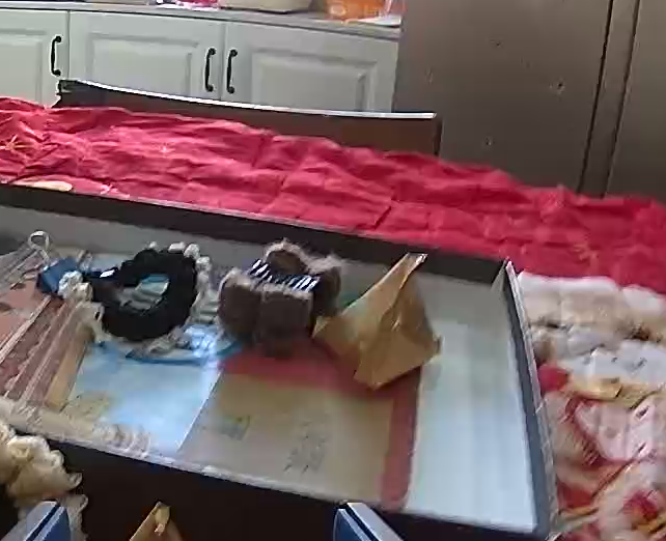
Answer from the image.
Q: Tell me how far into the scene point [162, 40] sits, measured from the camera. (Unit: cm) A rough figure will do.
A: 192
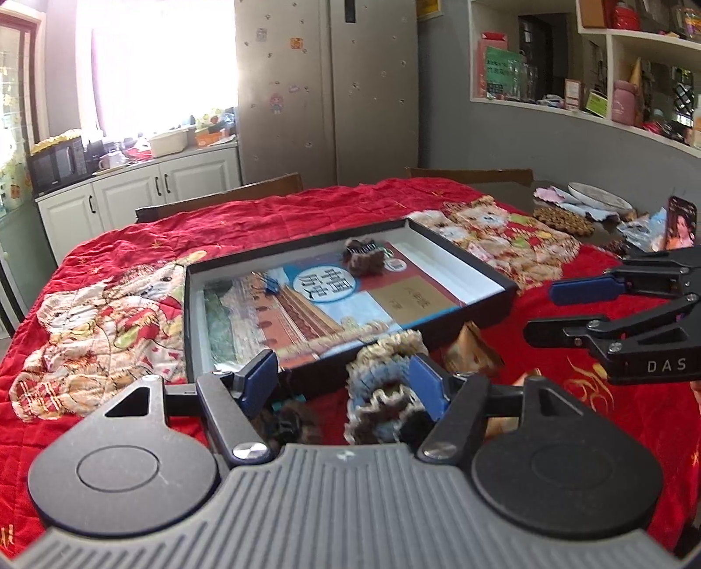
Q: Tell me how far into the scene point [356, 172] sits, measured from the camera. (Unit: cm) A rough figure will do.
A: 158
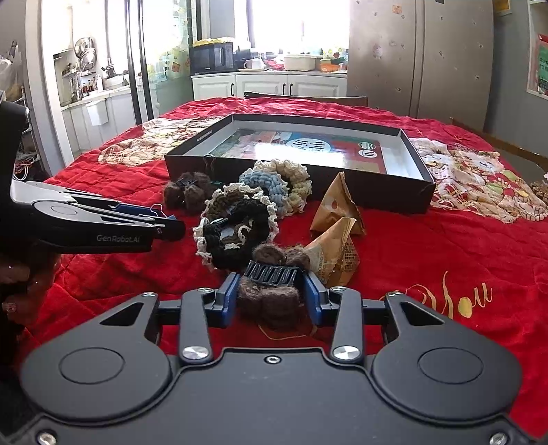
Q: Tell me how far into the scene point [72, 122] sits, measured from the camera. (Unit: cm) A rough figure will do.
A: 261
